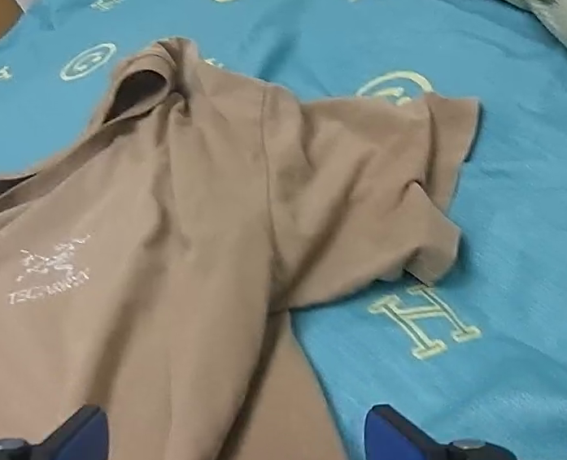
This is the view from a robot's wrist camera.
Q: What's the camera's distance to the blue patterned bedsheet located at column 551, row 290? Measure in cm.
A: Depth: 27.9 centimeters.
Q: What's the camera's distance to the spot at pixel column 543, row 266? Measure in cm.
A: Depth: 29.0 centimeters.
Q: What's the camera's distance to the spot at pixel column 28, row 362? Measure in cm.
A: Depth: 32.8 centimeters.
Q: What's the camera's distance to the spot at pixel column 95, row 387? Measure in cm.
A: Depth: 29.5 centimeters.
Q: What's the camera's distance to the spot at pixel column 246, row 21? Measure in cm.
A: Depth: 61.1 centimeters.
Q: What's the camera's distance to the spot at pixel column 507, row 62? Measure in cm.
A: Depth: 40.6 centimeters.
